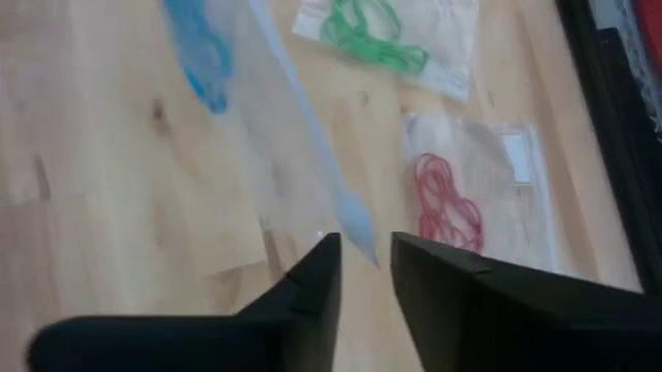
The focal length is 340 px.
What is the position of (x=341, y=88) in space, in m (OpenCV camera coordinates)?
(0.007, -0.079, 0.266)

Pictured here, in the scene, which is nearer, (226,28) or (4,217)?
(4,217)

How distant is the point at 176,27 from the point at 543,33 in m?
0.36

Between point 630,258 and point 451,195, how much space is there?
223 millimetres

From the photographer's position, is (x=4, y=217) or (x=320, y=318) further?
(x=4, y=217)

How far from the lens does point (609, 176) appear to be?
34.7cm

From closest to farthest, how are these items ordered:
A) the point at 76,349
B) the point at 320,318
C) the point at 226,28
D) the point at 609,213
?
the point at 76,349, the point at 320,318, the point at 226,28, the point at 609,213

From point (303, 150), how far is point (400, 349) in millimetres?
164

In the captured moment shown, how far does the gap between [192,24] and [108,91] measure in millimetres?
75

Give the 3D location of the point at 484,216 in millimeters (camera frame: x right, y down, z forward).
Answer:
(131, 24, 289)

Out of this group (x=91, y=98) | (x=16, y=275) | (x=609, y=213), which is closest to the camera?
(x=16, y=275)

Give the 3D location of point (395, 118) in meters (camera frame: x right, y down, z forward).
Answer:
(0.052, -0.058, 0.278)

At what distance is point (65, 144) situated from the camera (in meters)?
0.20

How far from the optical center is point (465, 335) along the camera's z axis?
6.6cm

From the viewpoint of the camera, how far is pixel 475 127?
302 mm

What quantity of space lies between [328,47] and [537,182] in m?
0.23

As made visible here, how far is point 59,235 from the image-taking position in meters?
0.19

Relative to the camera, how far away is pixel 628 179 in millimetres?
341

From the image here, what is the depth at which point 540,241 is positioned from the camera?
0.30 meters

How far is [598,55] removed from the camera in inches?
13.78

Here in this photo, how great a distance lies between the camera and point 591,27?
0.35 metres

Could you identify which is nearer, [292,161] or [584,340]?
[584,340]

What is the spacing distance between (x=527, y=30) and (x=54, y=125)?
0.42m
